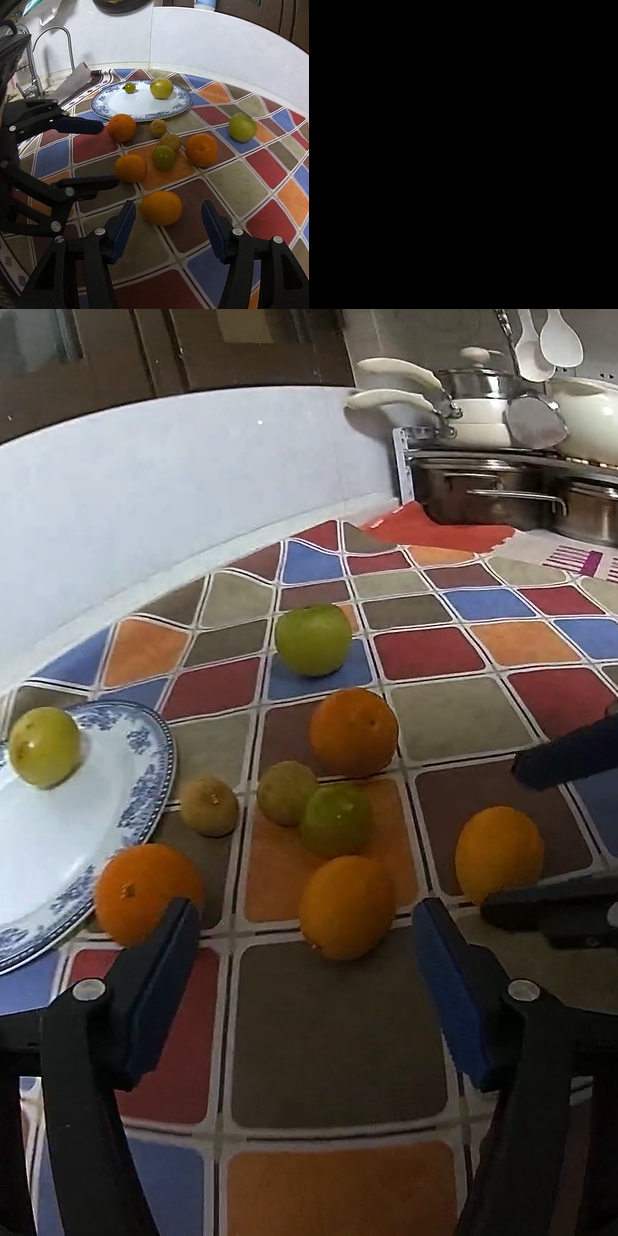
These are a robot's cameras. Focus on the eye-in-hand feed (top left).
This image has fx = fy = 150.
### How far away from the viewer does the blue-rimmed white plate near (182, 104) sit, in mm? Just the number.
273

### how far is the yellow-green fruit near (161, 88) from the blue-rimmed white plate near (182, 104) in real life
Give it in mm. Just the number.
57

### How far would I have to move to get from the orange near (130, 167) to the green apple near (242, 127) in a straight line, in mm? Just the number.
175

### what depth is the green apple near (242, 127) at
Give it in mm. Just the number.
194

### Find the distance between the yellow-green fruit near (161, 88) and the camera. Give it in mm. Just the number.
280

